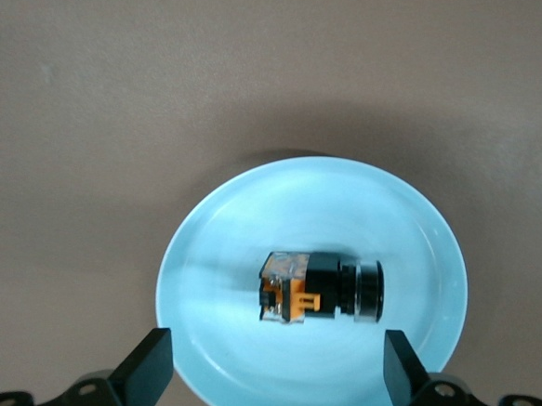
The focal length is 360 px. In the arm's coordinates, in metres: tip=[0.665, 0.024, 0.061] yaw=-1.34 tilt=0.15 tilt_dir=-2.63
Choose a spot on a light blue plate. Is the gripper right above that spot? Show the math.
Light blue plate: at (309, 376)
Spot straight below the gripper: (278, 313)
Gap right in the image ≈ 0.018 m
Gap up in the image ≈ -0.068 m
Image right, in the arm's axes = (cos(yaw), sin(yaw)) = (cos(-1.34), sin(-1.34)) = (0.229, -0.973)
Image up, in the arm's axes = (-sin(yaw), cos(yaw)) = (0.973, 0.229)
Move = gap right * image right + gap up * image up = 0.018 * (0.229, -0.973) + (-0.068) * (0.973, 0.229) = (-0.062, -0.033) m
Goal = tip + move = (0.665, 0.024) + (-0.062, -0.033) = (0.603, -0.009) m
Length of the move = sqrt((-0.062)^2 + (-0.033)^2) = 0.070 m
Lined up (within 0.02 m)? 0.070 >= 0.02, so no
